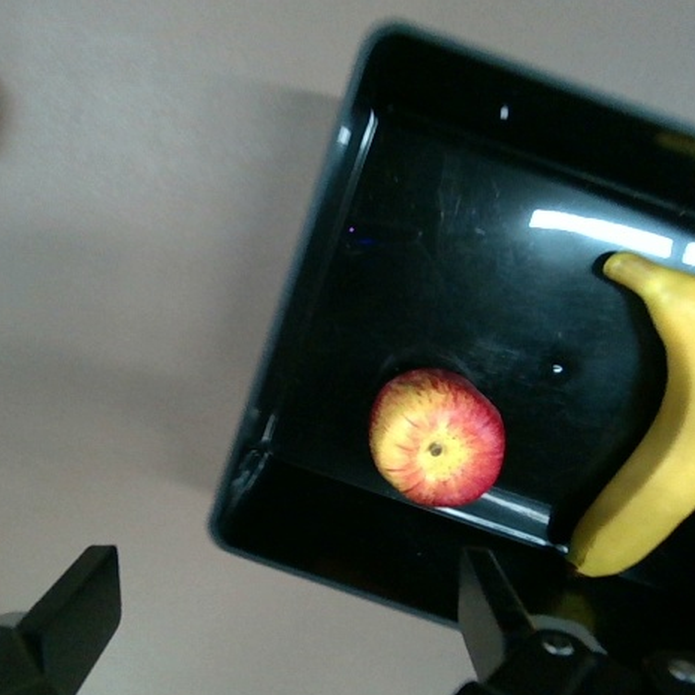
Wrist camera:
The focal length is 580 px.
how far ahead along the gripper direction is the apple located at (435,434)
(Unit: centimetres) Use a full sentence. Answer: To be level with the apple located at (435,434), the gripper must still advance 12.7 centimetres.
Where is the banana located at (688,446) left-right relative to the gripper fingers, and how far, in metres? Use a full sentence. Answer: Measured sideways from the fingers, the position of the banana located at (688,446) is 0.204 metres to the right.
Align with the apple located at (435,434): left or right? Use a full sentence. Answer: The apple located at (435,434) is positioned to the gripper's right.
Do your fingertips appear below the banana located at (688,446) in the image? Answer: Yes.
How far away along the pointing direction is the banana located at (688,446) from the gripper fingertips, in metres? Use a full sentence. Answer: The approach depth from the fingertips to the banana located at (688,446) is about 0.146 metres.
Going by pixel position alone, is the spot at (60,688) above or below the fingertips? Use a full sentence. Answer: The spot at (60,688) appears below the fingertips in the picture.
